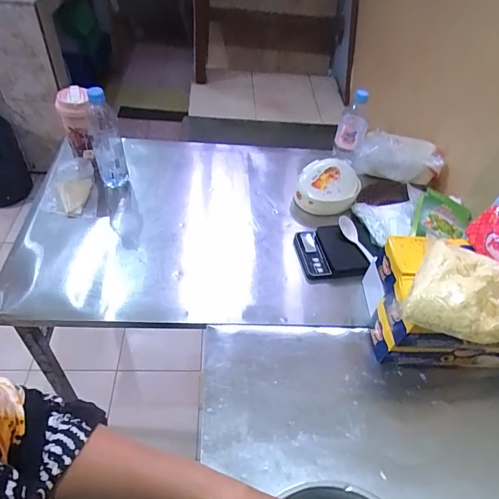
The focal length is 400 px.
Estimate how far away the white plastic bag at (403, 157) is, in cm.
108.7
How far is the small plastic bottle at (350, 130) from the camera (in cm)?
99.4
